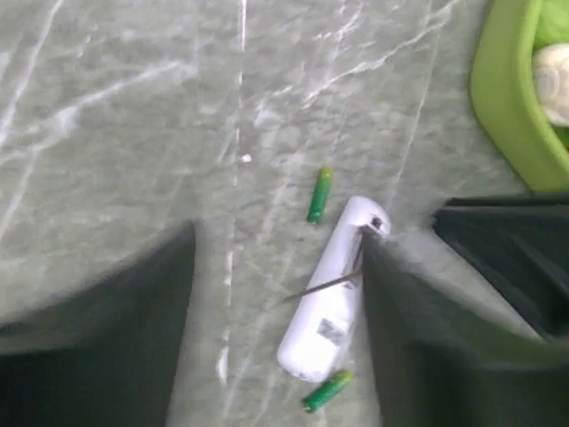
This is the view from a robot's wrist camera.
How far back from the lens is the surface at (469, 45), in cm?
Looks like 53 cm.

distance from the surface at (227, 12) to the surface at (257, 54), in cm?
Around 4 cm.

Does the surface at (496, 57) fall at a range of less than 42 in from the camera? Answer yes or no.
yes

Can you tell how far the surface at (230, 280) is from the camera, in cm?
36 cm from the camera.

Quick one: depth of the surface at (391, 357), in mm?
That's 90 mm.

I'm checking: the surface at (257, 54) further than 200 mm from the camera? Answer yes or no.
yes

